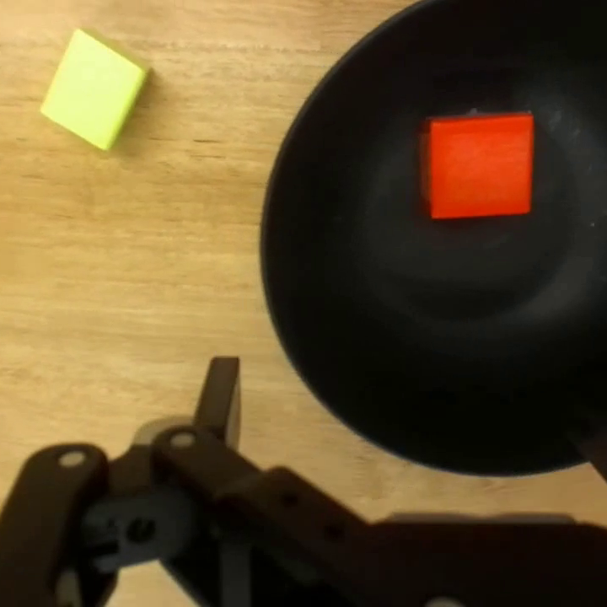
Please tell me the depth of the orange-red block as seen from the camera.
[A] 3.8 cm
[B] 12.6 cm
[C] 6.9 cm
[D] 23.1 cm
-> [D] 23.1 cm
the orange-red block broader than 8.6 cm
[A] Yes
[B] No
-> [B] No
